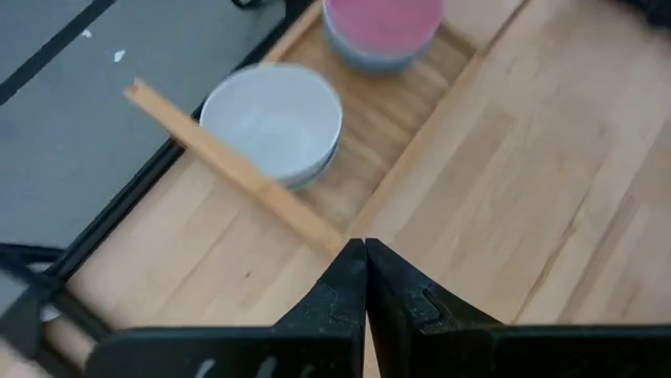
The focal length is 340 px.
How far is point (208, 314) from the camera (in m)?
0.42
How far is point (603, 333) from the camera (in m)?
0.03
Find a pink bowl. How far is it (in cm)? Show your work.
Position in the image: (388, 26)
Edges: (333, 27), (437, 27)
Span in the image = 437 − 333 = 104 px
Real span ≈ 12.6 cm
Depth = focal length × real span ÷ span in the image = 340 × 12.6 ÷ 104 = 41.2 cm
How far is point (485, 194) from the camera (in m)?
0.48
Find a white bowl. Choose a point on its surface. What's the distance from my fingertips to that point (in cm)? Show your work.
Where the fingertips would meet: pixel (369, 251), depth ≈ 11.0 cm
White bowl: pixel (271, 113), depth ≈ 40.9 cm
Ahead = object depth − fingertip depth = 40.9 − 11.0 = 29.9 cm
Right of the fingertips ≈ -9.1 cm
Down from the fingertips ≈ -11.3 cm
Total distance = √(ahead² + right² + down²) = √(29.9² + (-9.1)² + (-11.3)²) = 33.2 cm
